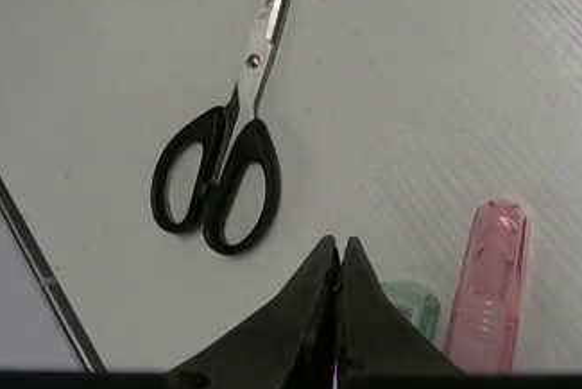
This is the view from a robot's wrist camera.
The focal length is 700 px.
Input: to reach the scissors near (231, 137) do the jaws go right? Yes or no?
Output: No
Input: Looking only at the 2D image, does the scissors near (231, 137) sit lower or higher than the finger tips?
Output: Higher
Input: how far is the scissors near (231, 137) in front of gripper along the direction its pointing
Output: 134mm
